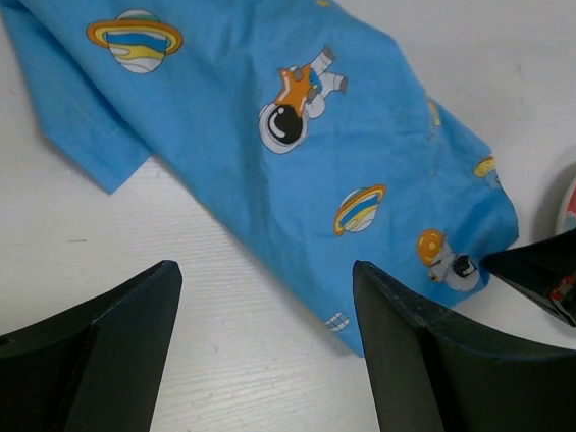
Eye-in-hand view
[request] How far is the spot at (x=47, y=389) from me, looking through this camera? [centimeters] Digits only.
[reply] 6.4
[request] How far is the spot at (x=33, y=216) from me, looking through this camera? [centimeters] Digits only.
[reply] 24.1
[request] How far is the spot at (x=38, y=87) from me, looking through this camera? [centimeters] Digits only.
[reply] 24.2
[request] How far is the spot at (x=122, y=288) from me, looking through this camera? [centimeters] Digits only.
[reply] 11.0
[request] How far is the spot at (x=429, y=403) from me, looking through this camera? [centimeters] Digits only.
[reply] 7.4
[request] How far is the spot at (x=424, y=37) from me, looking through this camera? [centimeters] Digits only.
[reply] 37.4
